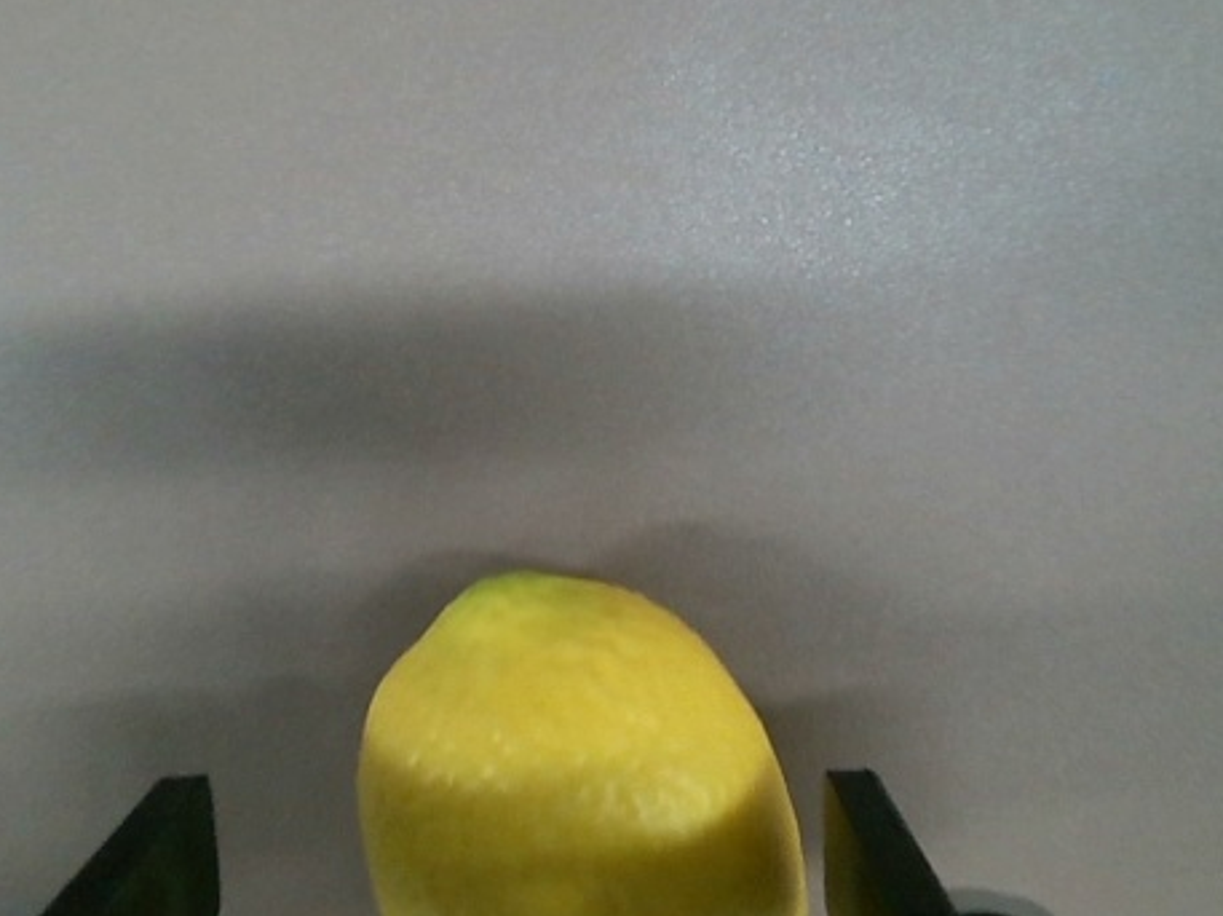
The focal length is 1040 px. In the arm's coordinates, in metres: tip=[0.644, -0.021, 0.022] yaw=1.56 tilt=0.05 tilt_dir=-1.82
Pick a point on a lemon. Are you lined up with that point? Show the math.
Lemon: pixel (587, 823)
Spot straight below the gripper: (522, 788)
Offset right in the image ≈ 0.012 m
Offset up in the image ≈ 0.007 m (measured parallel to the ground, though from here the point appears below the landing spot)
Image right, in the arm's axes = (cos(yaw), sin(yaw)) = (cos(1.56), sin(1.56)) = (0.011, 1.000)
Image up, in the arm's axes = (-sin(yaw), cos(yaw)) = (-1.000, 0.011)
Move = offset right × image right + offset up × image up = 0.012 × (0.011, 1.000) + 0.007 × (-1.000, 0.011) = (-0.007, 0.012) m
Goal = tip + move = (0.644, -0.021) + (-0.007, 0.012) = (0.637, -0.009) m
Distance to move = √((-0.007)² + 0.012²) = 0.014 m
Lined up (within 0.02 m)? 0.014 < 0.02, so yes
